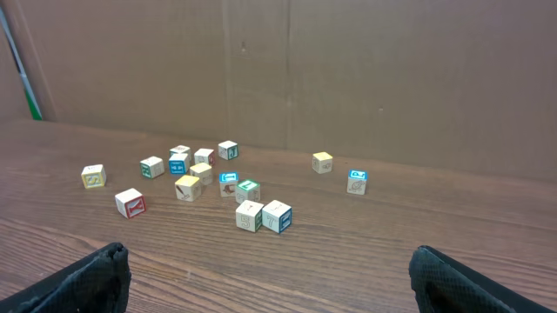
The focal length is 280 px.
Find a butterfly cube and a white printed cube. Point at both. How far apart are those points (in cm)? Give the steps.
Butterfly cube: pixel (130, 199), depth ~ 41.6 cm
White printed cube: pixel (248, 211), depth ~ 39.2 cm
Offset in the image plane ~ 17.7 cm
Depth offset = 41.6 - 39.2 = 2.4 cm
Straight-line distance = sqrt(offset in the image plane**2 + depth offset**2) = sqrt(17.7**2 + 2.4**2) = 17.9 cm
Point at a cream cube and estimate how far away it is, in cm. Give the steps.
Location: (188, 183)
Edge pixels: (175, 188), (201, 188)
Span in the image = 201 - 175 = 26 px
Real span ~ 4.2 cm
Distance from the camera = focal length * real span / span in the image = 280 * 4.2 / 26 = 45.2 cm
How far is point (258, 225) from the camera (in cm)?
40.0
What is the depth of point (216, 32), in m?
0.612
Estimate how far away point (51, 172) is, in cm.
55.8
